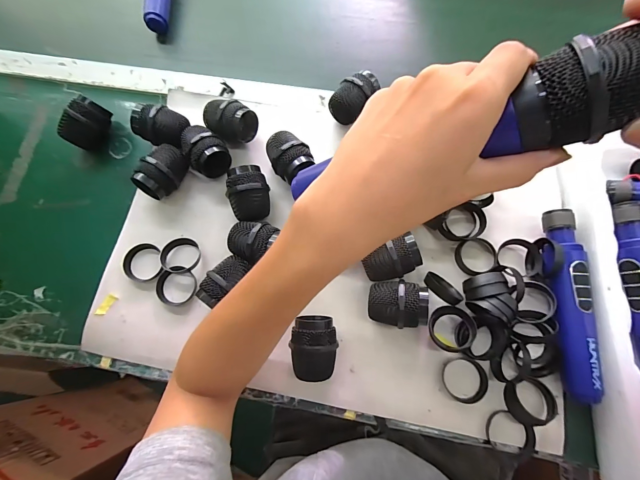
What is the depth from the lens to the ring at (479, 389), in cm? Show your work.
Edge pixels: (441, 380), (488, 380)
Actual span parallel to the image plane ~ 4.9 cm
Apparent span = 488 - 441 = 47 px
Focal length ~ 310 px
Depth = focal length * actual span / apparent span = 310 * 4.9 / 47 = 32.3 cm
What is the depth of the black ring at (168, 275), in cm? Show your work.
Edge pixels: (155, 287), (197, 287)
Actual span parallel to the image plane ~ 4.8 cm
Apparent span = 197 - 155 = 42 px
Depth = focal length * actual span / apparent span = 310 * 4.8 / 42 = 35.4 cm
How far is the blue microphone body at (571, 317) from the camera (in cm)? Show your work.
Edge pixels: (556, 209), (589, 404)
Actual span parallel to the image plane ~ 20.4 cm
Apparent span = sqrt((589 - 556)**2 + (404 - 209)**2) = 198 px
Depth = focal length * actual span / apparent span = 310 * 20.4 / 198 = 31.9 cm
